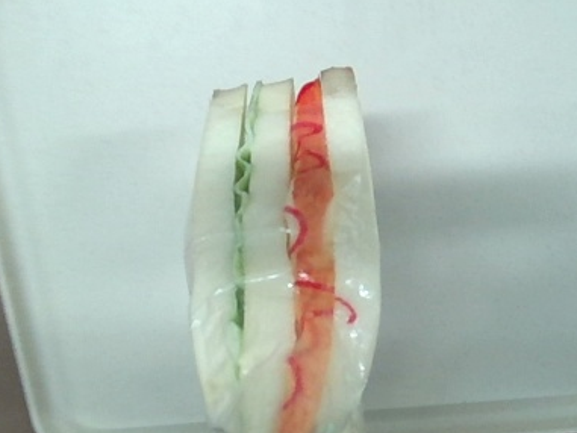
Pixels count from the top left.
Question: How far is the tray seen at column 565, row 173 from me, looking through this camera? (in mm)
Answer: 291

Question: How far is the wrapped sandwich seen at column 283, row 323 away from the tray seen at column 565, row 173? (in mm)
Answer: 215

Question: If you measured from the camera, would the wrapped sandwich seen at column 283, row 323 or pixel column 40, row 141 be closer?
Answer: wrapped sandwich seen at column 283, row 323

